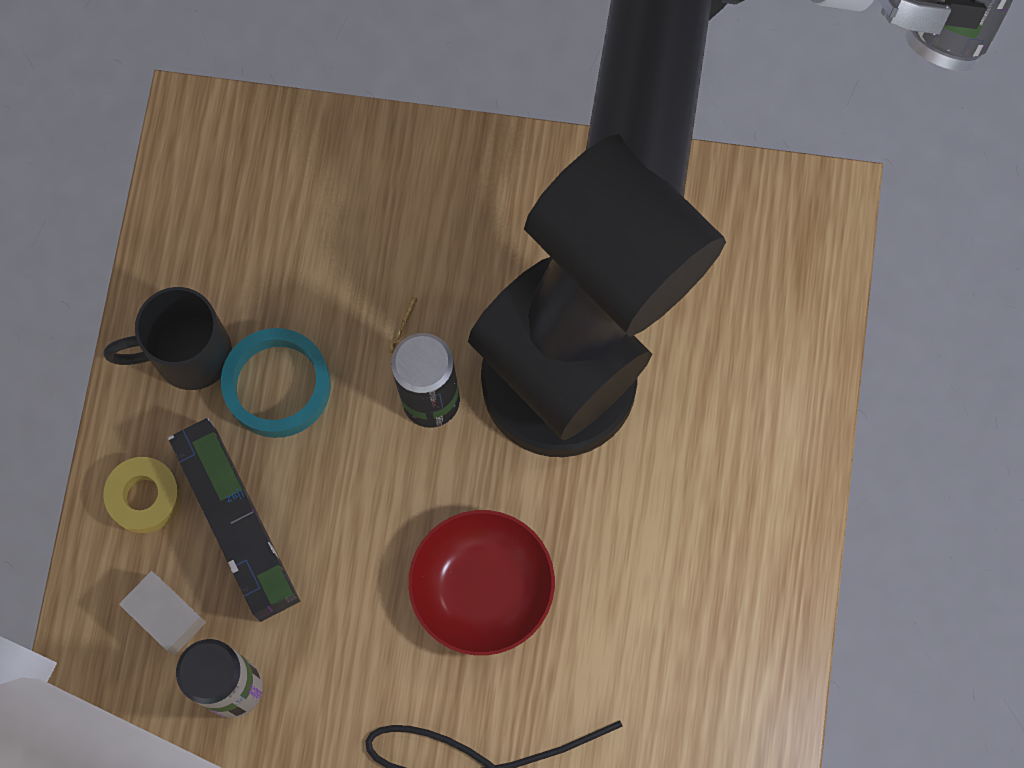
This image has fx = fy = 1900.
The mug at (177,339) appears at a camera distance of 1.76 m.
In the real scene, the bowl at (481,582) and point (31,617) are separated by 1.17 m, point to point.
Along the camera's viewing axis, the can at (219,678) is 1.55 m out.
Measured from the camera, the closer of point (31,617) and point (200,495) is point (200,495).
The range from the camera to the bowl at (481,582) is 1.70 m.
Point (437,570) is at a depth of 1.70 m.
